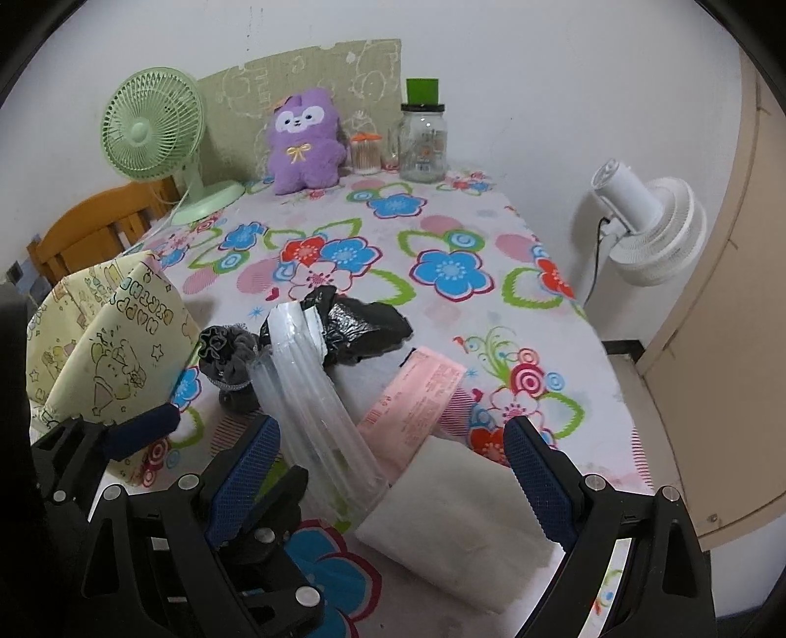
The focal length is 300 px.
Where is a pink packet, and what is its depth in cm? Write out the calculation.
Position in the image: (410, 406)
Edges: (383, 393), (432, 428)
Apparent size = √((432 − 383)² + (428 − 393)²) = 60 px
Real size ≈ 3.8 cm
Distance from the camera = focal length × real size ÷ apparent size = 300 × 3.8 ÷ 60 = 19.0 cm
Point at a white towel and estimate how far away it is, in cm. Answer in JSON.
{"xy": [457, 519], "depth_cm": 12.3}
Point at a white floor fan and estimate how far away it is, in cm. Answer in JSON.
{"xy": [645, 255], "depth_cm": 42.4}
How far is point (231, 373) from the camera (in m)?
0.163
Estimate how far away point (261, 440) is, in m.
0.094
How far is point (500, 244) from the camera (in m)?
0.324
